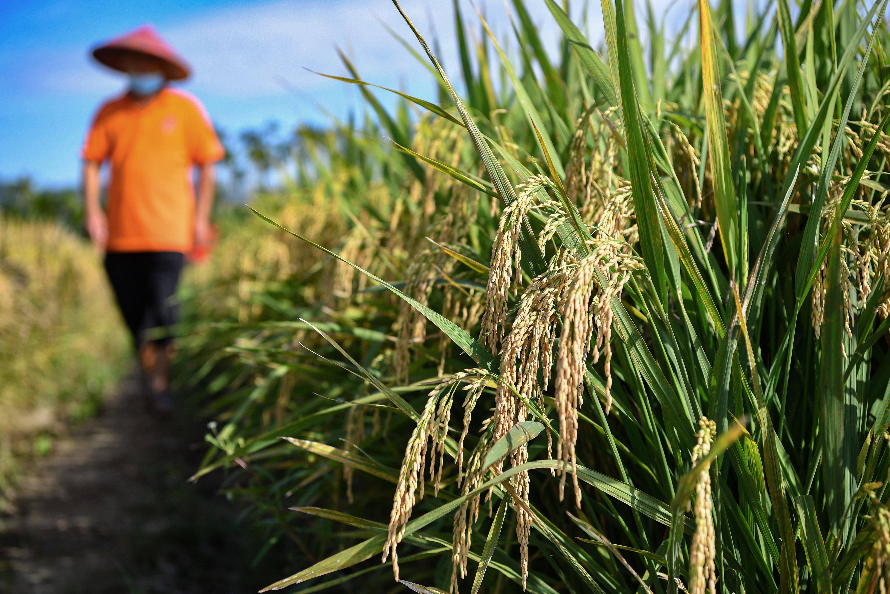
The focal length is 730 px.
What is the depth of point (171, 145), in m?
3.217
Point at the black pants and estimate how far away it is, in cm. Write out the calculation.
Position in the image: (146, 291)
Edges: (138, 252), (158, 344)
Size in the image = √((158 − 138)² + (344 − 252)²) = 94 px
Real size ≈ 42.1 cm
Distance = focal length × real size ÷ size in the image = 730 × 42.1 ÷ 94 = 326.9 cm
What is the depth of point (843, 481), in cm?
125.5
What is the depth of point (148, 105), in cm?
322.5
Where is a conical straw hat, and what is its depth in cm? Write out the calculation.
Position in the image: (142, 46)
Edges: (97, 45), (190, 67)
Size in the image = √((190 − 97)² + (67 − 45)²) = 96 px
Real size ≈ 44.4 cm
Distance = focal length × real size ÷ size in the image = 730 × 44.4 ÷ 96 = 337.6 cm
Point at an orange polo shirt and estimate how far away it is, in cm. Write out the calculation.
Position in the image: (152, 168)
Edges: (147, 250), (163, 90)
Size in the image = √((163 − 147)² + (250 − 90)²) = 161 px
Real size ≈ 70.8 cm
Distance = focal length × real size ÷ size in the image = 730 × 70.8 ÷ 161 = 321.0 cm
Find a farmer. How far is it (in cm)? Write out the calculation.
Position in the image: (148, 193)
Edges: (148, 25), (161, 412)
Size in the image = √((161 − 148)² + (412 − 25)²) = 387 px
Real size ≈ 172.9 cm
Distance = focal length × real size ÷ size in the image = 730 × 172.9 ÷ 387 = 326.1 cm
